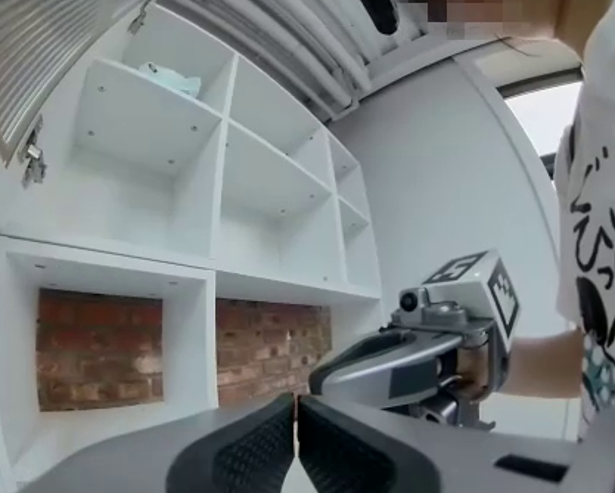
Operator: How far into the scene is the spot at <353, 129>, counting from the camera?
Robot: Around 1576 millimetres
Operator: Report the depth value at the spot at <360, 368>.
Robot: Around 116 millimetres
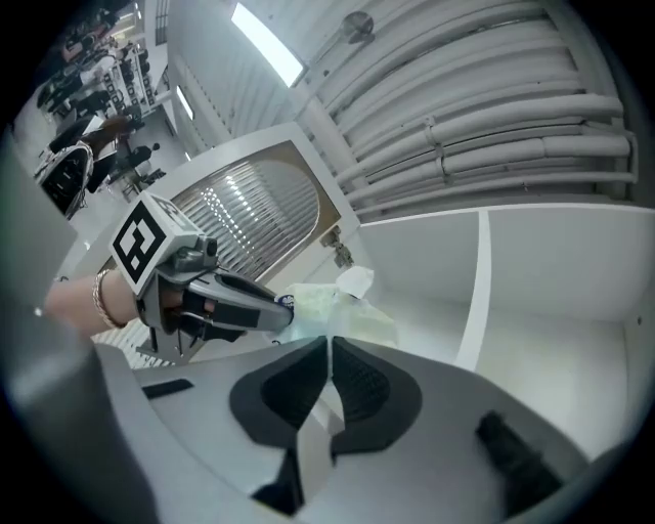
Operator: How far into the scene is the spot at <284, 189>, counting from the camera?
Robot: Around 281 millimetres
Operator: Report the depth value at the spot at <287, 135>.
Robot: Around 278 millimetres
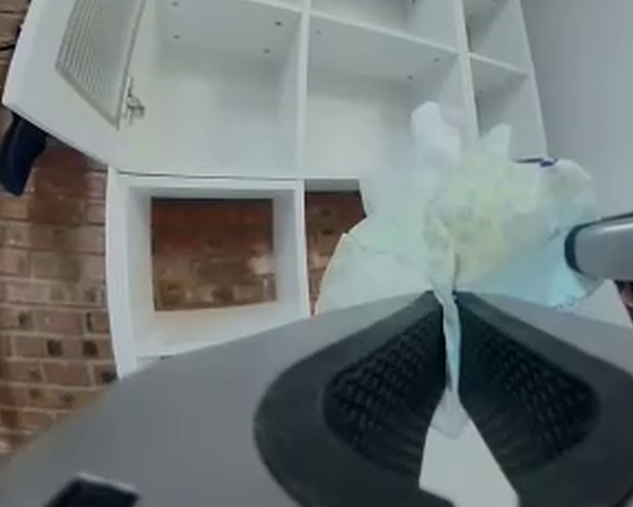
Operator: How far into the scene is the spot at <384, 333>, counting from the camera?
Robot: Around 90 millimetres
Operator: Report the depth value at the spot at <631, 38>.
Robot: Around 581 millimetres
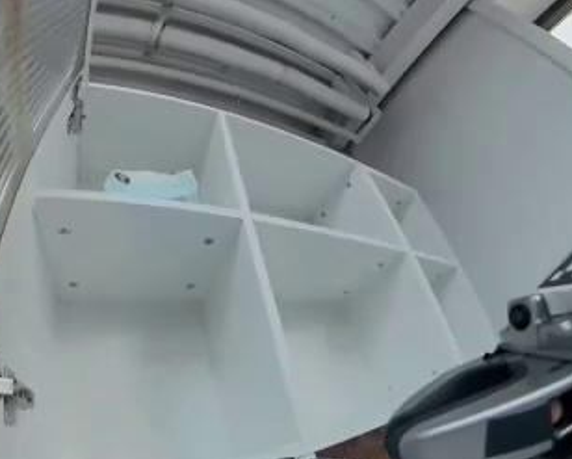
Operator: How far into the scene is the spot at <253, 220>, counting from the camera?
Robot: Around 427 millimetres
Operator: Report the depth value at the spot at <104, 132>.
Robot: Around 559 millimetres
